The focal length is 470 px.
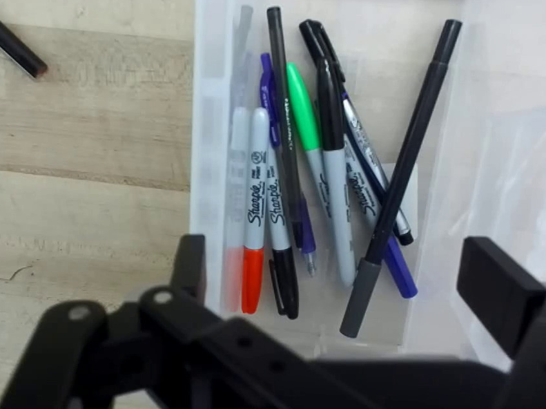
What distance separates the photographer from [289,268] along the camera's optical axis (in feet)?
0.984

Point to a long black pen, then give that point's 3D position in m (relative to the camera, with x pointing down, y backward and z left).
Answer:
[400,178], at (-0.015, -0.275, -0.073)

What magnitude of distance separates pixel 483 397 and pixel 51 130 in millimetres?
284

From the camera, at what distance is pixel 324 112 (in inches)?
10.44

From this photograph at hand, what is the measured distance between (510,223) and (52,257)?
278 millimetres

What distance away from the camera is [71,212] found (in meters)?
0.309

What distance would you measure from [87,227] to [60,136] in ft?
0.203

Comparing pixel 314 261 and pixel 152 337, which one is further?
pixel 314 261

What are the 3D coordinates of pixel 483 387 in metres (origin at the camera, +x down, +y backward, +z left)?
(0.035, -0.092, -0.040)

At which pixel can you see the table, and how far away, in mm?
[101,184], 303 mm

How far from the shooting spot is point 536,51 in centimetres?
27.1

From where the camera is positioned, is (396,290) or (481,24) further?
(396,290)

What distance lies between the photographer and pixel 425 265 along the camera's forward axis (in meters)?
0.307

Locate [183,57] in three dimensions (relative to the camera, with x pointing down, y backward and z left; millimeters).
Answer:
(-87, -279, 53)

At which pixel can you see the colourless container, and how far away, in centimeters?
(211,68), 16.6 centimeters

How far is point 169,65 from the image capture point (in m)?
0.280

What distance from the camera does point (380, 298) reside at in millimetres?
315

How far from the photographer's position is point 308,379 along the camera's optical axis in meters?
0.082

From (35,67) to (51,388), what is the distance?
24.5 cm

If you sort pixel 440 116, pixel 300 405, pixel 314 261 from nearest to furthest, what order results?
1. pixel 300 405
2. pixel 440 116
3. pixel 314 261
